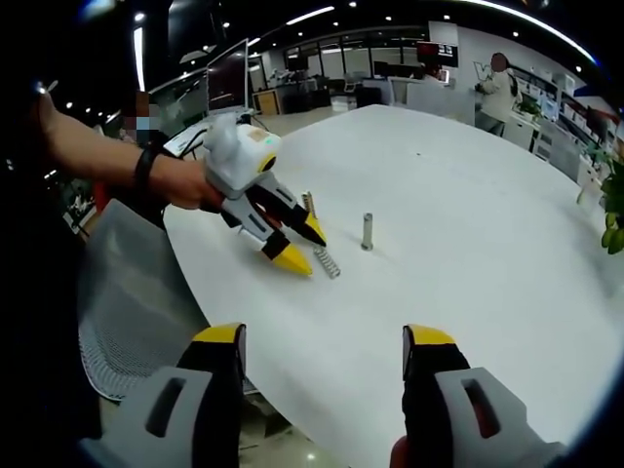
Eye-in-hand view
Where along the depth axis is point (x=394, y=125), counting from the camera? 67.8 cm
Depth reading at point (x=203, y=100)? 410.6 cm
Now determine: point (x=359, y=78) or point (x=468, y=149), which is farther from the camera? point (x=359, y=78)
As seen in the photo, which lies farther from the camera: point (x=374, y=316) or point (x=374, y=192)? point (x=374, y=192)
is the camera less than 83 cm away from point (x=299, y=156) yes
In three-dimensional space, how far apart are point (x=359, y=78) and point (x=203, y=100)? 426.6 cm
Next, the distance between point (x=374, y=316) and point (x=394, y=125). 73.6 cm
